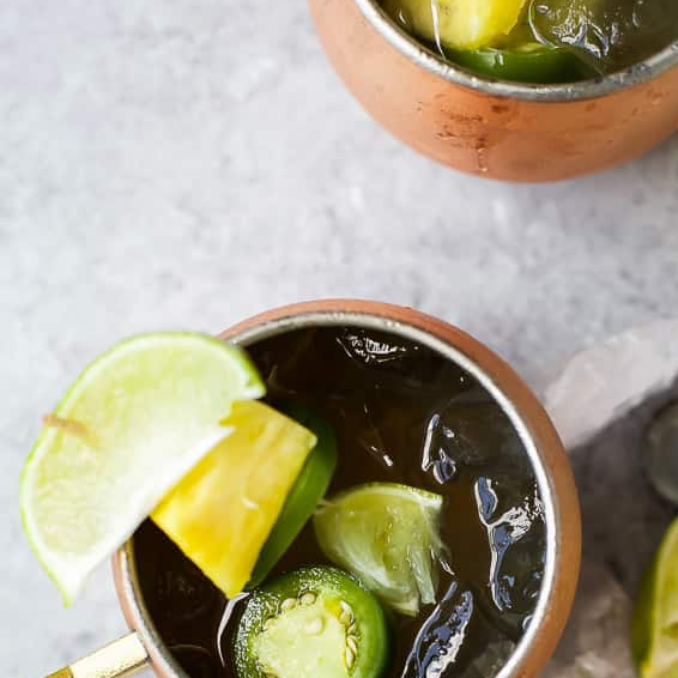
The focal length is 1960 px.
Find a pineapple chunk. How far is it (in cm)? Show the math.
Position in the image: (236, 494)
Edges: (198, 565), (278, 412)
Span in the image = sqrt((278 - 198)^2 + (565 - 412)^2) = 173 px
True span ≈ 3.0 cm
Depth = focal length * true span / span in the image = 1960 * 3.0 / 173 = 34.0 cm
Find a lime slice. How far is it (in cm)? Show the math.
Position in the image: (126, 445)
Edges: (34, 550), (216, 340)
Span in the image = sqrt((216 - 34)^2 + (550 - 340)^2) = 278 px
True span ≈ 4.8 cm
Depth = focal length * true span / span in the image = 1960 * 4.8 / 278 = 33.8 cm
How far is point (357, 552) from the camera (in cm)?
35.8
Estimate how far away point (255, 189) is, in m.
0.43
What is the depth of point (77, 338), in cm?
43.0
